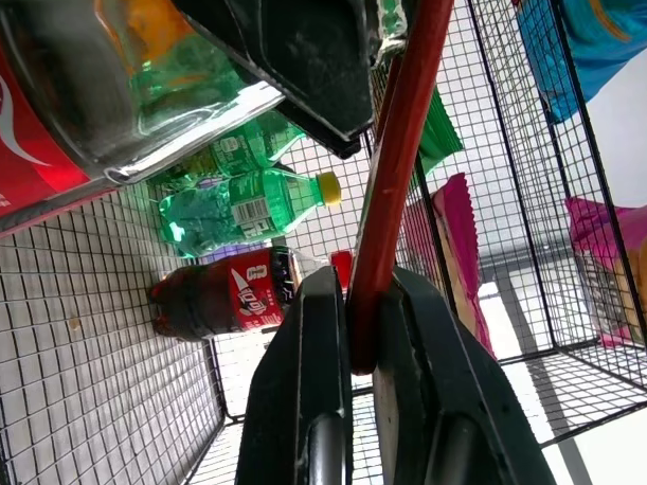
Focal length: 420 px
The spot at (x=362, y=366) is less than 6 cm from camera, true? Yes or no?
No
Work out how far the spot at (x=84, y=424) is from the camera's viewpoint. A rough figure will do.
21 cm
Checking: how far is the spot at (x=13, y=57) from my camera right now? A rough figure will do.
7 cm
how far away is the spot at (x=286, y=364) from the camera in this shot
A rough figure will do.
7 cm
